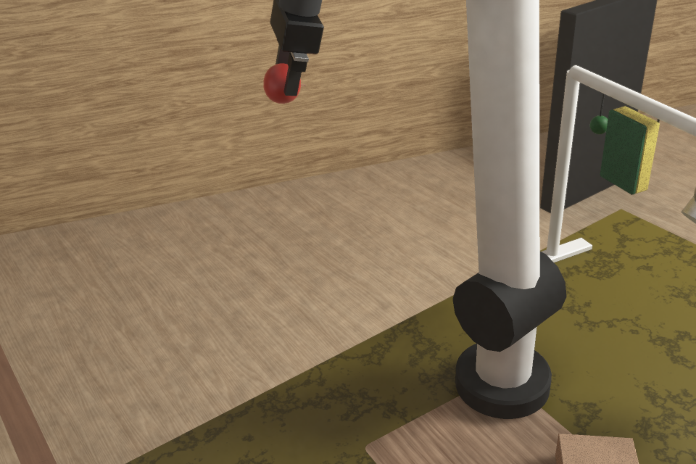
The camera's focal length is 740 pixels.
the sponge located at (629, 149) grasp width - 3 inches.
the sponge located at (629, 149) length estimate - 4 inches.
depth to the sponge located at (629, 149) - 42 inches.
